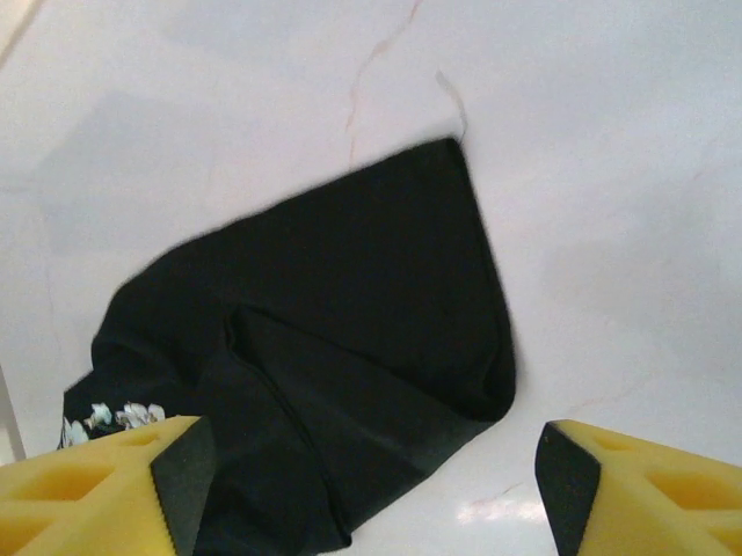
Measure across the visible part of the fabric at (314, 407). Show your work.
True span ≈ 21.0 cm
Edges: (237, 222), (362, 521)
Apparent span = sqrt((362 - 237)^2 + (521 - 222)^2) = 324 px
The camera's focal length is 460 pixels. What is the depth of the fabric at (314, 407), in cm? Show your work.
Depth = focal length * true span / apparent span = 460 * 21.0 / 324 = 29.8 cm
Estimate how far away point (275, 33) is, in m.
0.278
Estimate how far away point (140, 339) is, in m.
0.375
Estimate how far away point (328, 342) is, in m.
0.278
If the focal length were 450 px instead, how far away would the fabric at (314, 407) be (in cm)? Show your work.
Depth = focal length * true span / apparent span = 450 * 21.0 / 324 = 29.2 cm
